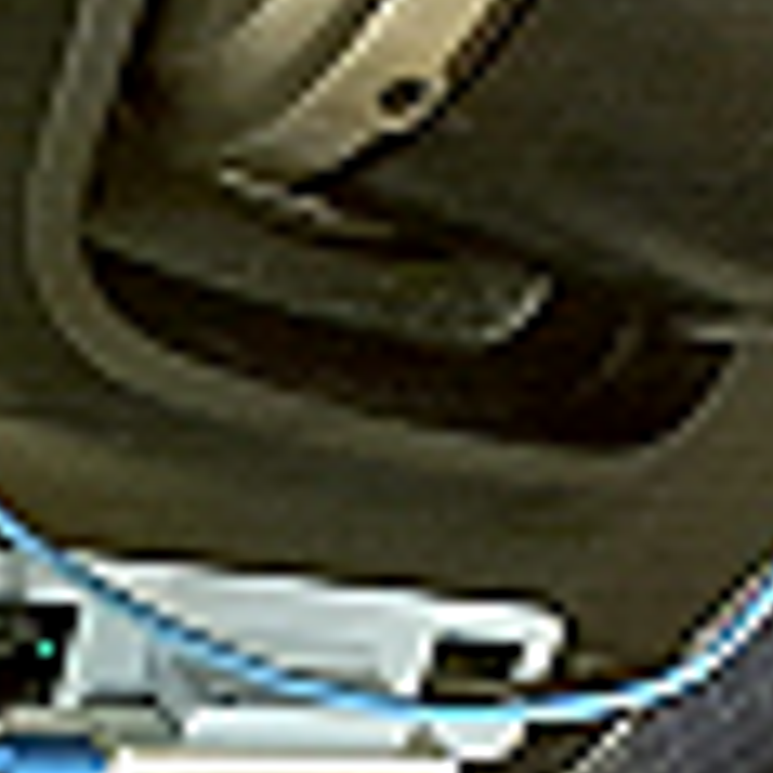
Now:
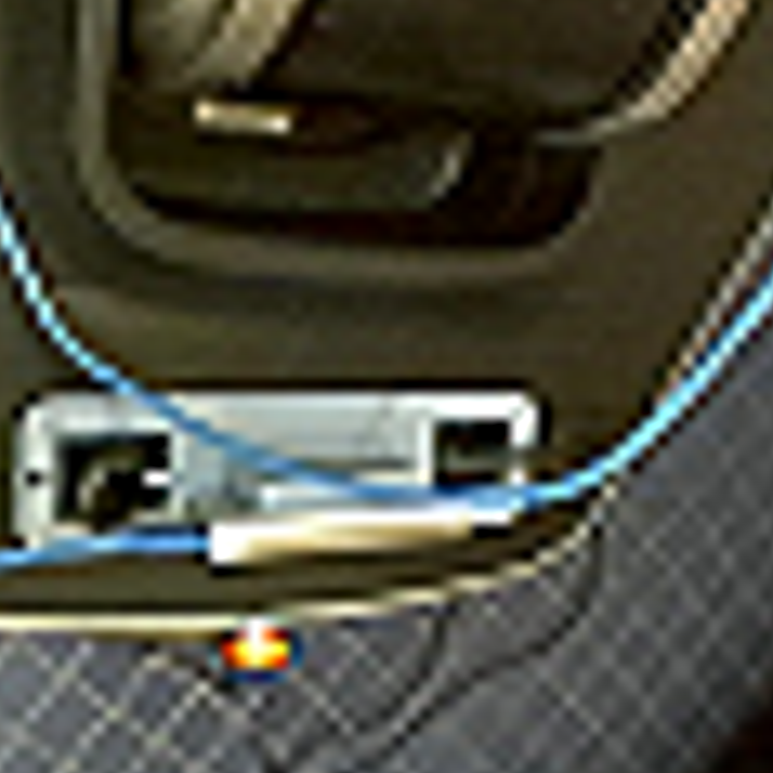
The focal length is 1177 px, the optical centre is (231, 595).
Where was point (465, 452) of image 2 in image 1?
[460, 671]
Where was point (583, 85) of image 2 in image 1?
[766, 288]
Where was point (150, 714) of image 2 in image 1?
out of view
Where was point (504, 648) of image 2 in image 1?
hidden
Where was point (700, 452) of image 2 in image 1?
hidden
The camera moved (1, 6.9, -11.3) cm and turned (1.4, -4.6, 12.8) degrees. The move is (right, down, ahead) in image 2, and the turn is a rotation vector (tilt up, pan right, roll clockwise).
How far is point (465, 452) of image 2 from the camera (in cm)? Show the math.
Same point in image 1: (460, 671)
Lens distortion: small
Corrected for the turn = (460, 671) rotated by (-1.4, 4.6, -12.8) degrees = (574, 637)
Shift in y = 637 - 452 = 185 px
Pixels from centre = 637 - 595 = 42 px
Depth = (focal length * move down - pixels from centre * move ahead) / shift = (1177 * 6.9 - 42 * (-11.3)) / 185 = (8121.3 - (-474.6)) / 185 = 8595.9 / 185 = 46.5 cm
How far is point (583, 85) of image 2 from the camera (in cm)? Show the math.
Same point in image 1: (766, 288)
Lens distortion: small
Corrected for the turn = (766, 288) rotated by (-1.4, 4.6, -12.8) degrees = (797, 183)
Shift in x = 797 - 583 = 214 px
Pixels from centre = 797 - 231 = 566 px
Depth = (focal length * move right - pixels from centre * move ahead) / shift = (1177 * 1 - 566 * (-11.3)) / 214 = (1177 - (-6395.8)) / 214 = 7572.8 / 214 = 35.4 cm
